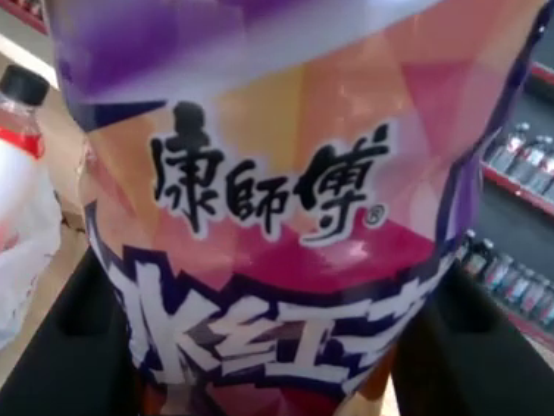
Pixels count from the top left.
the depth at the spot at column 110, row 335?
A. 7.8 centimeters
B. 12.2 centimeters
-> A.
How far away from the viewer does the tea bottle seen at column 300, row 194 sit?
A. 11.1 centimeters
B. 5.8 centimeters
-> B.
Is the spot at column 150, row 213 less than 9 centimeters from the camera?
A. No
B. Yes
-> B.
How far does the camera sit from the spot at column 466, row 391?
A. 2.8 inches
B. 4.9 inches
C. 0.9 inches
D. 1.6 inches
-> A.
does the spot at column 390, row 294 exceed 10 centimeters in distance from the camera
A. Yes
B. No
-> B.
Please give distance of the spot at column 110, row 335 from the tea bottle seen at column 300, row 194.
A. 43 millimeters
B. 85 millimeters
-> A.
